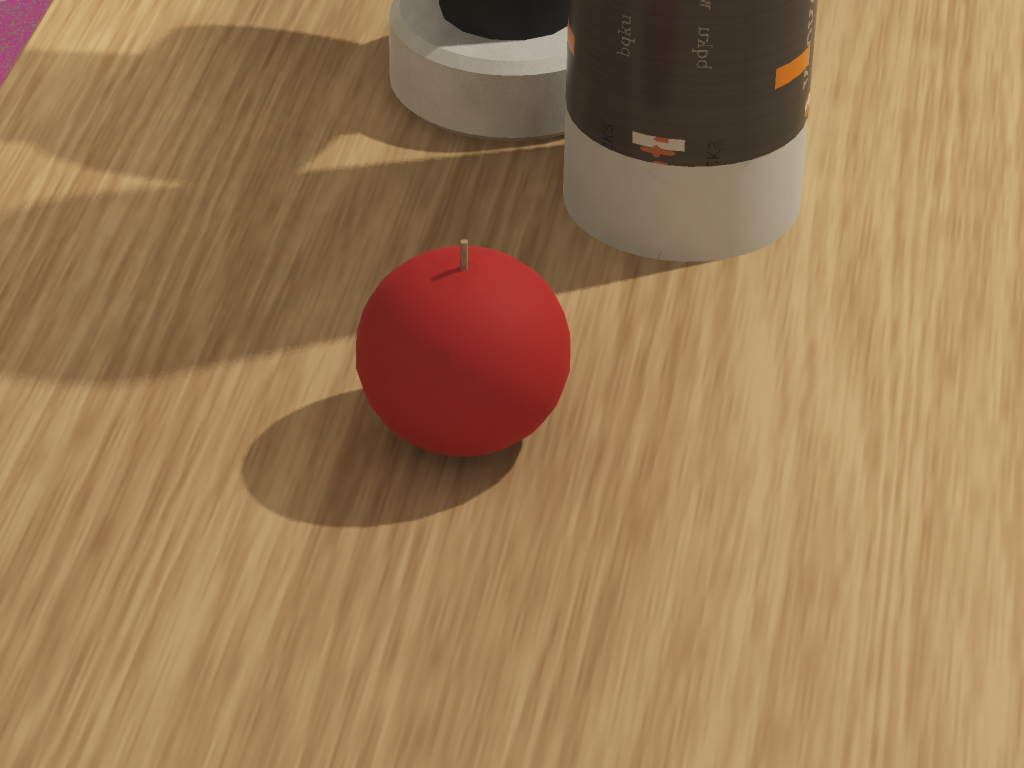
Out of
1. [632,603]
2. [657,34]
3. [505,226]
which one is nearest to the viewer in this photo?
[632,603]

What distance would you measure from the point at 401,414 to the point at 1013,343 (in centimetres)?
22.7

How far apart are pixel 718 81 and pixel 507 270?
0.12m

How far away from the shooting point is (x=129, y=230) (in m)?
1.12

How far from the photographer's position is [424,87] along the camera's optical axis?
1.17 meters

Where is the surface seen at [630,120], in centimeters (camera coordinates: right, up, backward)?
(4.1, 9.2, -108.1)

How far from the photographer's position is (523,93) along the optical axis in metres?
1.16

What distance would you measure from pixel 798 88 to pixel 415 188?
0.495 ft

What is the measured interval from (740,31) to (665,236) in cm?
8.6

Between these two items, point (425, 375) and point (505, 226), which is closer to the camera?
point (425, 375)

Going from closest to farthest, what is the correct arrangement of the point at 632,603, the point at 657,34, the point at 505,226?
the point at 632,603 → the point at 657,34 → the point at 505,226

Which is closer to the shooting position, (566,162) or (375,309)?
(375,309)

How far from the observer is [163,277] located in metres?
1.09

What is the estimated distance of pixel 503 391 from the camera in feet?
3.20

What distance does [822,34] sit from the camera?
48.99 inches

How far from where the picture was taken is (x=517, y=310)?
0.98 meters

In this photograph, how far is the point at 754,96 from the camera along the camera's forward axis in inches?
42.28

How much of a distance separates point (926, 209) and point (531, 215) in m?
0.15

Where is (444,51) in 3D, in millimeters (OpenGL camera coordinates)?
(-25, 125, -1159)

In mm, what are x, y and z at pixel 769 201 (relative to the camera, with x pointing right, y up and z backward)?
(92, 65, -1106)

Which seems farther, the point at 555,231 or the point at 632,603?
the point at 555,231

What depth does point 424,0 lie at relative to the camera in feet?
3.90

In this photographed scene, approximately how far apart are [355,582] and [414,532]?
0.101ft
